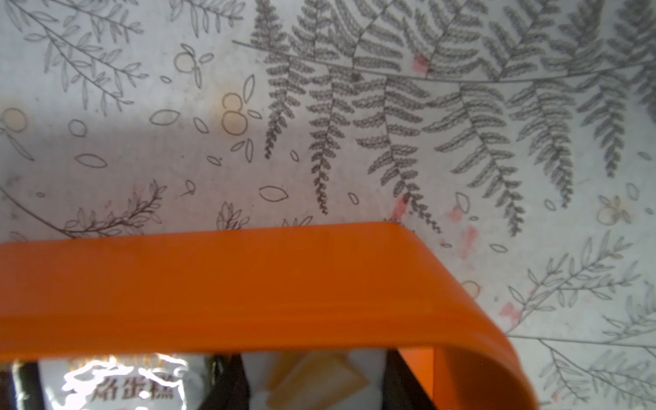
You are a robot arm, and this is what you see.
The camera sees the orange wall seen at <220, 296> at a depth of 6.3 centimeters.
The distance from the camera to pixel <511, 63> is 9.8 centimeters.
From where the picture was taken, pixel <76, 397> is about 8.2 centimeters away.
